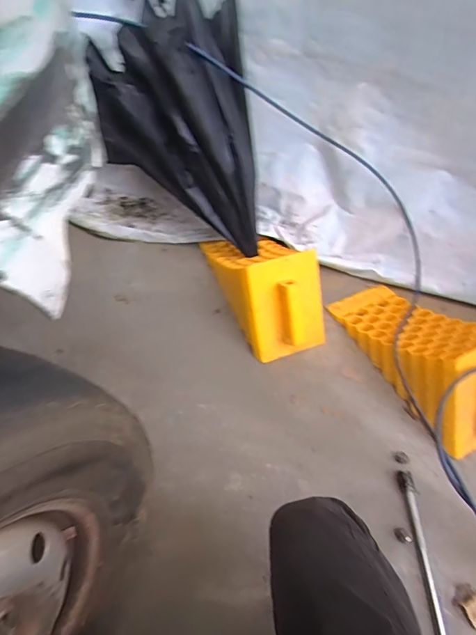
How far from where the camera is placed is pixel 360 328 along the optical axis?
1.02 metres

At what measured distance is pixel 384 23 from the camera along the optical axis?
89.7 centimetres

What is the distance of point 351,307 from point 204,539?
67.7cm

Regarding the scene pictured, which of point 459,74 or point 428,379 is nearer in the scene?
point 428,379

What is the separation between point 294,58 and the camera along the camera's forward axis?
1.05 m

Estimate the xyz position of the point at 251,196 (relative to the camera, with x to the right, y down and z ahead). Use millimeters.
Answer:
(34, -308, 1050)

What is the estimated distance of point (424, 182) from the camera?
1.12 m

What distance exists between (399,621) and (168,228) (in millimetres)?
1089

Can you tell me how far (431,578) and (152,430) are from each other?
1.948 ft

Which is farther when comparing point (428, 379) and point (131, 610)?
point (428, 379)

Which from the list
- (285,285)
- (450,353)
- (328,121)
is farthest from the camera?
(328,121)

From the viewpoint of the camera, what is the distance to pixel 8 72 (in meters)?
0.30

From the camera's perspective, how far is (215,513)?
796 millimetres

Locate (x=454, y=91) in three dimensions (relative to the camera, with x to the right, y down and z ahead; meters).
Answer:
(0.532, -0.556, 1.018)

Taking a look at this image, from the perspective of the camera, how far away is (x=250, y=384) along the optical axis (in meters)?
0.96

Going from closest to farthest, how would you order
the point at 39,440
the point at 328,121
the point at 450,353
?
the point at 39,440 → the point at 450,353 → the point at 328,121

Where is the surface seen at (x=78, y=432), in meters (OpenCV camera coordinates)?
(-0.154, 0.112, 0.401)

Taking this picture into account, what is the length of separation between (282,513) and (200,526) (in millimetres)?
267

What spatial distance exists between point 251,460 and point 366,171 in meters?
0.82

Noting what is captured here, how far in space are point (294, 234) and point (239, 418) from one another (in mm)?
589

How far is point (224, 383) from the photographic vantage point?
957 millimetres

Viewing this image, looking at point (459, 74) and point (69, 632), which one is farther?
point (459, 74)

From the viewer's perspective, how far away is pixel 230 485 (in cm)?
82.9
